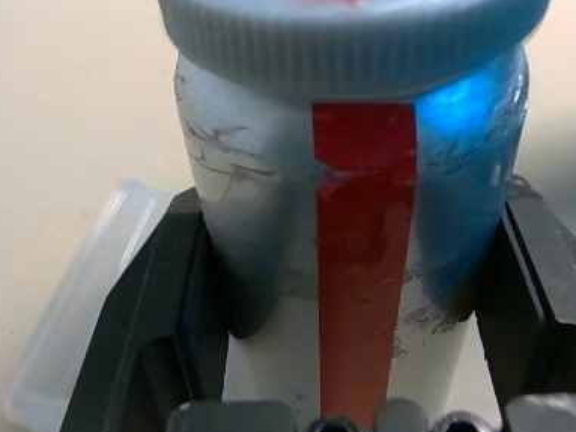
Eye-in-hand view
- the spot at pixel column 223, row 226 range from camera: 9.0cm.
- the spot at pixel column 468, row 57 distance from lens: 6.4cm.
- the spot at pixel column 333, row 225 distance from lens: 7.8cm.
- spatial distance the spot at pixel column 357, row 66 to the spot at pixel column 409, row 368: 6.1cm.
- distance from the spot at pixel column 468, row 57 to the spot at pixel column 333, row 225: 2.7cm.
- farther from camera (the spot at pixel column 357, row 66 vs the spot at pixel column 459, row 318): The spot at pixel column 459, row 318.
